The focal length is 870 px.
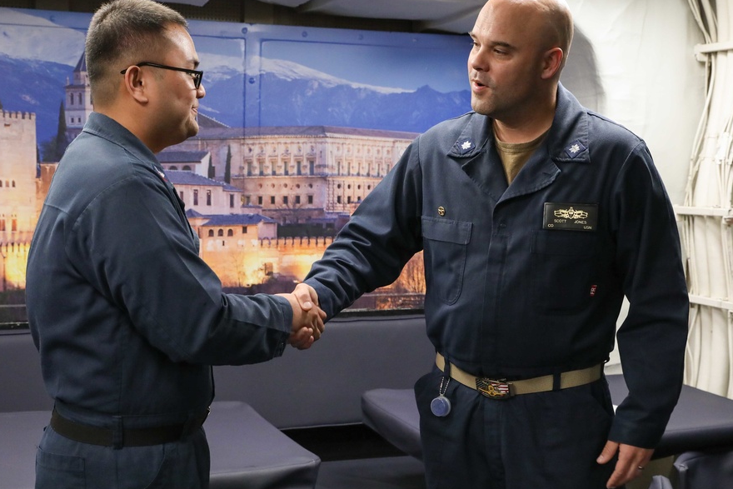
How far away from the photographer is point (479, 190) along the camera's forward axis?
6.85ft

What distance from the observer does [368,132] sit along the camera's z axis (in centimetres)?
375

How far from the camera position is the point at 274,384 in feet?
11.1

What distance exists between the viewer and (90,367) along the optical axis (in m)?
1.68

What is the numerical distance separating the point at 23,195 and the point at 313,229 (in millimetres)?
1150

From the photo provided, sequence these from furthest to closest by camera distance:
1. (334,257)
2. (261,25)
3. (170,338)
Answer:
1. (261,25)
2. (334,257)
3. (170,338)

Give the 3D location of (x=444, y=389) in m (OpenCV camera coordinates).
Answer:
(0.19, 0.35, 2.11)

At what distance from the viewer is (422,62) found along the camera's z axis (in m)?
3.77

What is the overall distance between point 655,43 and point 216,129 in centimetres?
184

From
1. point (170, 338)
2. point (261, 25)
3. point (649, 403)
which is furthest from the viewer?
point (261, 25)

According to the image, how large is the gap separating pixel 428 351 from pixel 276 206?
87 cm

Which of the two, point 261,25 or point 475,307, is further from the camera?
point 261,25

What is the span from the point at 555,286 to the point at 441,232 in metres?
0.31

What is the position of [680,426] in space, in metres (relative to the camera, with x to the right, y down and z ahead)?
(1.07, 0.62, 2.99)

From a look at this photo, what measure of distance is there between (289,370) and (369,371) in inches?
13.0

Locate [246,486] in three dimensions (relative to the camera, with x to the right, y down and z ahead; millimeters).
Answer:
(-346, 699, 2507)

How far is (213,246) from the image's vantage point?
3.51 metres

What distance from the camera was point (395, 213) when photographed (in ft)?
7.53

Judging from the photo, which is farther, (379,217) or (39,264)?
(379,217)

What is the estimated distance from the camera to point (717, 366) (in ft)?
11.8

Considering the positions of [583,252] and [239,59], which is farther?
[239,59]

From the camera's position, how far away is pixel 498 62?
2.05 m

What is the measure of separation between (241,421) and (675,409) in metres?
1.57
